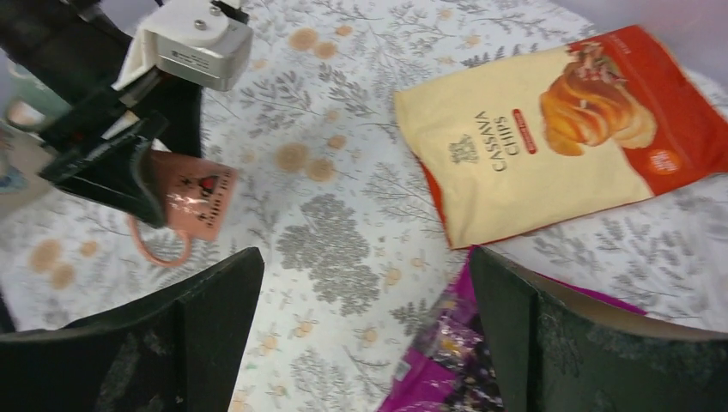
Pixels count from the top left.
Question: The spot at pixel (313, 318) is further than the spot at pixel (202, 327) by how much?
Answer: 250 millimeters.

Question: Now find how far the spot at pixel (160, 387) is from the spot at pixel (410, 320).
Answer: 276 millimeters.

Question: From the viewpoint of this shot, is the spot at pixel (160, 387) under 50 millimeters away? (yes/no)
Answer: No.

